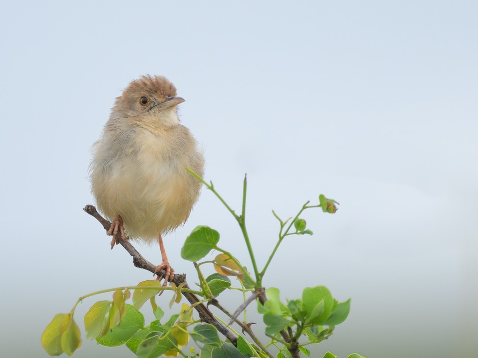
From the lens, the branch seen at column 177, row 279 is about 31.9 cm away.
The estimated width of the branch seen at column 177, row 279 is 0.5 cm.
